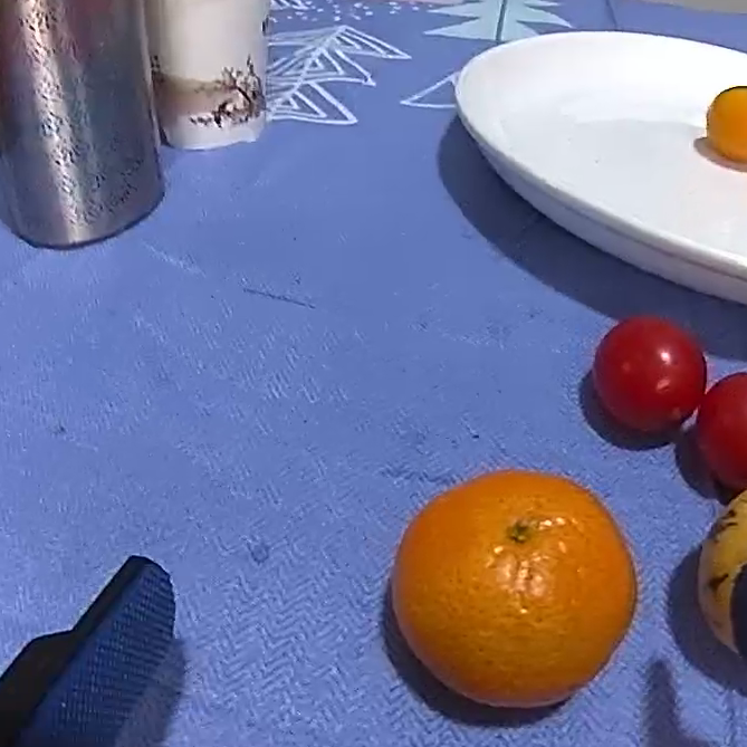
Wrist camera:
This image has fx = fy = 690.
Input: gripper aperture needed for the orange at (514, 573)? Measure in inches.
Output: 1.7 in.
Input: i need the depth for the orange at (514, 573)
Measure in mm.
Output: 113 mm.
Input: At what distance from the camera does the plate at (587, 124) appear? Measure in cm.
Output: 31.6 cm.
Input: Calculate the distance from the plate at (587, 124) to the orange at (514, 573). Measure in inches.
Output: 10.3 in.
